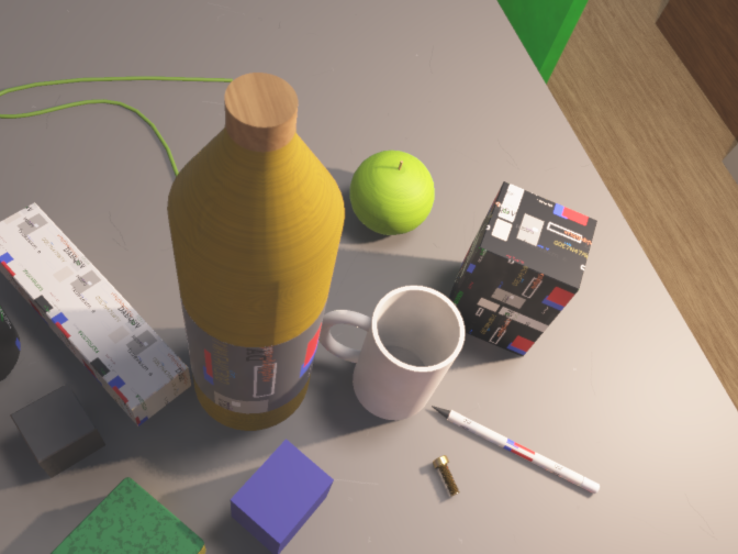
Distance (pixel (371, 196), the mug near (407, 336)):
4.8in
camera range to pixel (1, 299):
22.6in
how much farther the bolt near (446, 474) is than the bottle near (254, 256):
8.0in
Euclidean distance the bolt near (446, 474) to pixel (319, 269):
9.8in
